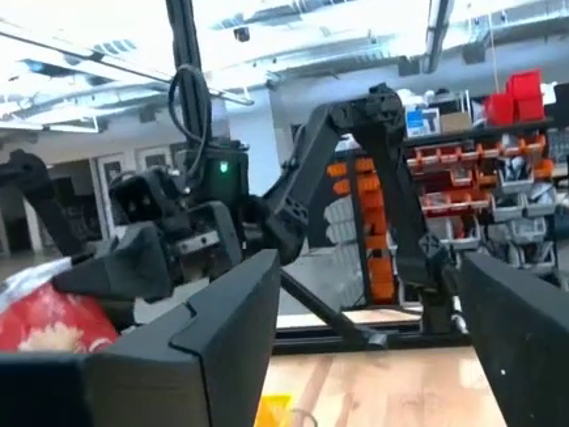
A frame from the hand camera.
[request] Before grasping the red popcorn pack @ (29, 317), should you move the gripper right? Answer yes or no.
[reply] no
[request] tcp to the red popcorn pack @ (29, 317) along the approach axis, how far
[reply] I'd say 0.119 m.
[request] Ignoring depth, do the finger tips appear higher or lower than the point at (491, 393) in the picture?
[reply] The finger tips are higher in the picture.
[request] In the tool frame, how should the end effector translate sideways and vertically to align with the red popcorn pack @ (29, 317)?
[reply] The gripper should go 0.195 m to the left and 0.108 m down.
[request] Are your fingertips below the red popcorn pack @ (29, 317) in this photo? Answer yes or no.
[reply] No.
